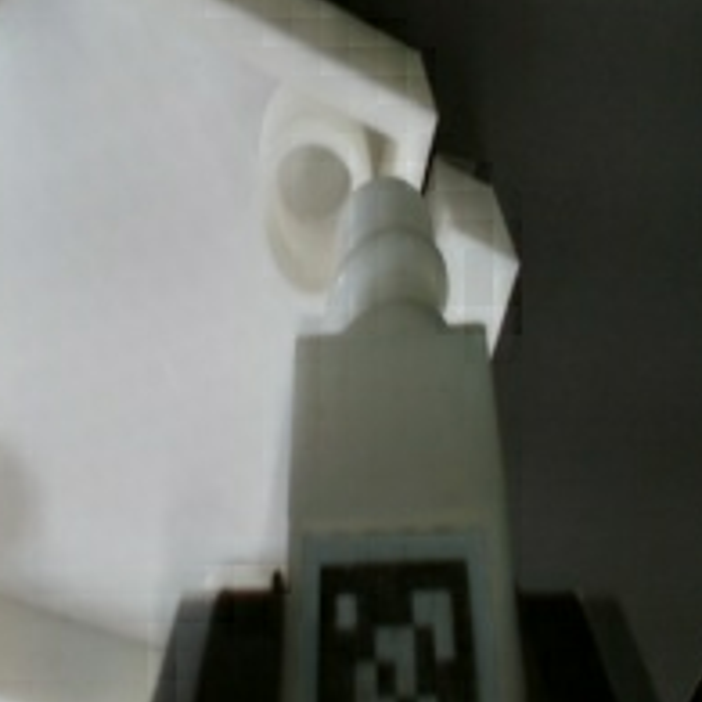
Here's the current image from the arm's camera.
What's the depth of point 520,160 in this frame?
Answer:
7.0 inches
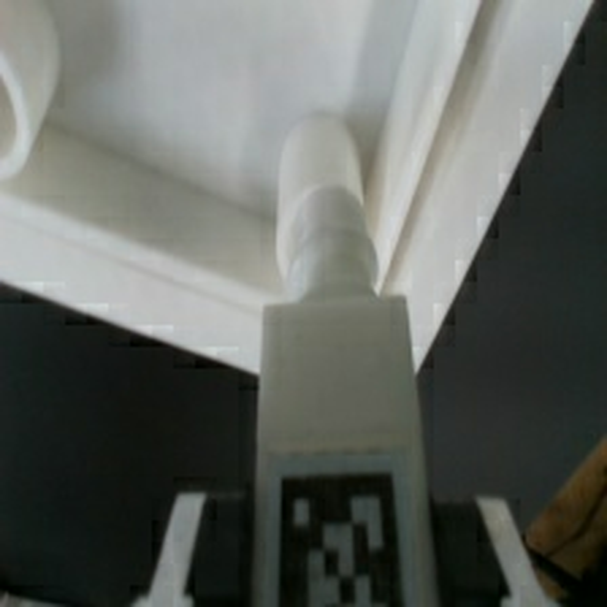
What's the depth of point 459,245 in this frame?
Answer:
6.1 inches
